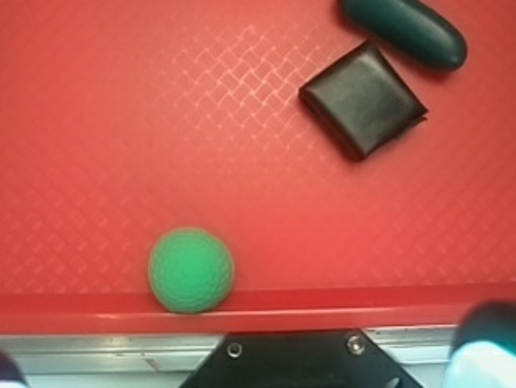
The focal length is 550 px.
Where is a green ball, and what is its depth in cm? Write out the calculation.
Location: (193, 270)
Endpoints: (147, 271), (233, 271)
Apparent size = 233 − 147 = 86 px
Real size ≈ 4.0 cm
Distance = focal length × real size / apparent size = 550 × 4.0 / 86 = 25.6 cm
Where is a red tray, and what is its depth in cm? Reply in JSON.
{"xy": [80, 32], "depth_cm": 28.9}
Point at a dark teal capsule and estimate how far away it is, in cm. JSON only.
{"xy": [401, 19], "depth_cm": 27.1}
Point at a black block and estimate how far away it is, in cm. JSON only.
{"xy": [363, 100], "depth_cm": 26.8}
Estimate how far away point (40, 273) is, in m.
0.28
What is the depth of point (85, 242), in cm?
28.2
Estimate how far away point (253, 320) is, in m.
0.26
